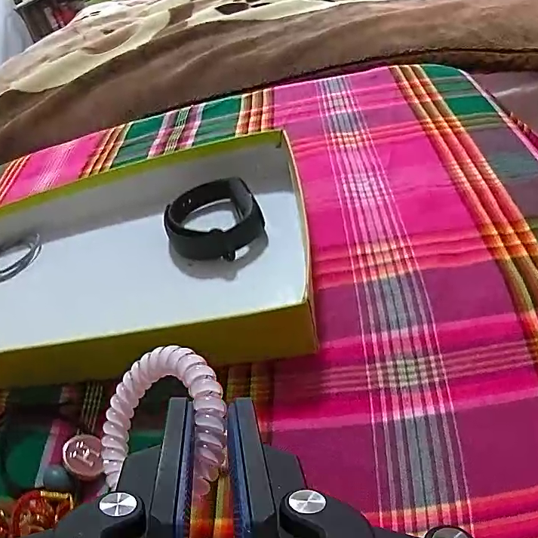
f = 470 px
Input: Not the length, the width: how wide is the black wristband?
Output: 0.052 m
Input: Depth check: which is nearer the camera, the black wristband or the plaid cloth?
Output: The plaid cloth
Input: Please estimate how far the plaid cloth at (x=487, y=384) lies from the black wristband at (x=198, y=244).
Output: 0.159 m
Input: what depth is the shallow yellow-green box at
Output: 0.265 m
